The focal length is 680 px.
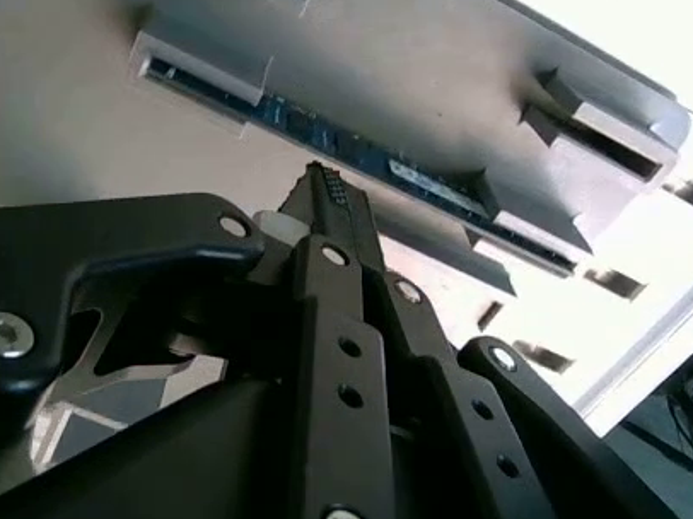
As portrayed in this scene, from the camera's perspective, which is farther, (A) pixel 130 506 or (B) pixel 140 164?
(B) pixel 140 164

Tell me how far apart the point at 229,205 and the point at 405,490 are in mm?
60

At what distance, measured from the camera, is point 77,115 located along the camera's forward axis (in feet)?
0.651

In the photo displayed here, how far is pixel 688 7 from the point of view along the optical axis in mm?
197

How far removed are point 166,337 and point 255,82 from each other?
0.089 meters

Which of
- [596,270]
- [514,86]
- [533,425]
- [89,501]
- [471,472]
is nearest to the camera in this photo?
[89,501]

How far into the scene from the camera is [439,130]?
20.8 cm

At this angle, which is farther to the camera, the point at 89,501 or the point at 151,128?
the point at 151,128

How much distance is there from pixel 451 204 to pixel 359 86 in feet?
0.143

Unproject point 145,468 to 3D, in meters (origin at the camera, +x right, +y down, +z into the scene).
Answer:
(-0.021, 0.022, 0.070)

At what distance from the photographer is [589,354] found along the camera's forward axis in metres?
0.265

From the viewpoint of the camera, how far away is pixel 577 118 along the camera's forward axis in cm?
18.3

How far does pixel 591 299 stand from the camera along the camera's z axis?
25.1 cm

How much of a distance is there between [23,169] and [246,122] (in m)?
0.083

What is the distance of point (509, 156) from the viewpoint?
8.39 inches

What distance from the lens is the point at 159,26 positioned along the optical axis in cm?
17.5

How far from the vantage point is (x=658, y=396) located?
1258 mm

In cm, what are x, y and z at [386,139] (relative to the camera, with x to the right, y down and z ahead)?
(1.2, -3.7, 20.8)

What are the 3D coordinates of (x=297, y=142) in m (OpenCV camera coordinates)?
(-0.013, -0.031, 0.177)

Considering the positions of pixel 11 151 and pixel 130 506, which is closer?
pixel 130 506

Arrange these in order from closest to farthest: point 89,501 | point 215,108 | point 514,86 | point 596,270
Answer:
point 89,501
point 215,108
point 514,86
point 596,270

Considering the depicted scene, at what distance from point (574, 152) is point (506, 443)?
115 millimetres

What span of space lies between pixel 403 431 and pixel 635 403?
0.692ft
